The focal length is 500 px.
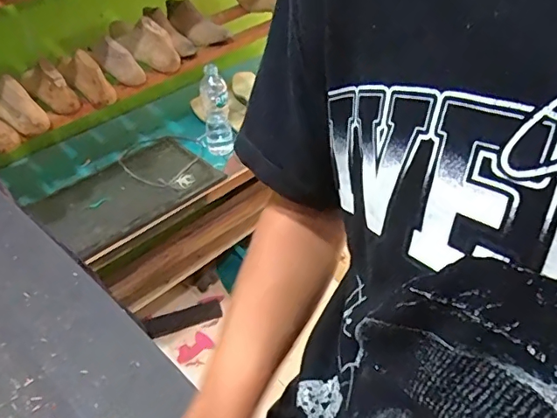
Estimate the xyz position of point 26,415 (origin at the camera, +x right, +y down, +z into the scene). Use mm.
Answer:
(-248, 204, 477)

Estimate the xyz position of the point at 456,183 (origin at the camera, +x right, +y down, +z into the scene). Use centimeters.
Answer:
(7.3, -1.0, 20.8)

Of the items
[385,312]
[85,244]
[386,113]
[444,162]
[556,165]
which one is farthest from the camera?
[85,244]

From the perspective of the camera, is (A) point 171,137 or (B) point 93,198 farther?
(A) point 171,137

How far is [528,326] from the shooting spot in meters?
0.204

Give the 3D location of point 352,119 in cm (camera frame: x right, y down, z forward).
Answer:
(3.9, -4.8, 26.9)

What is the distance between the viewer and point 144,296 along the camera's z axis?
1.423 meters

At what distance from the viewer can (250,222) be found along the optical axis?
160.1 cm

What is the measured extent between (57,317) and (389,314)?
17.31 inches

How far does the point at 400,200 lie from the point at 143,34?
1.013 m

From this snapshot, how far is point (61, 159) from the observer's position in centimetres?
128.4

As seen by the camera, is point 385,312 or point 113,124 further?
point 113,124

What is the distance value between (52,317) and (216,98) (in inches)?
29.85

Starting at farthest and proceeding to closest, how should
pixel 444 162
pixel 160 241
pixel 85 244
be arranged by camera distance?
pixel 160 241, pixel 85 244, pixel 444 162

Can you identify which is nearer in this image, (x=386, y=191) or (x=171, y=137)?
(x=386, y=191)

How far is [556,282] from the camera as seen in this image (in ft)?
0.618

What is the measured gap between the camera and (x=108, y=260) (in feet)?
3.511

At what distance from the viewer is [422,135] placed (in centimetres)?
22.0

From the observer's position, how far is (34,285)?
23.56 inches

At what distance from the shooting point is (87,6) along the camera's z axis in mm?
1268

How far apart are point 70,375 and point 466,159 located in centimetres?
46.4

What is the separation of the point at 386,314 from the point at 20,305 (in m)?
0.490

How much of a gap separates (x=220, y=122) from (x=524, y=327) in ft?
3.653
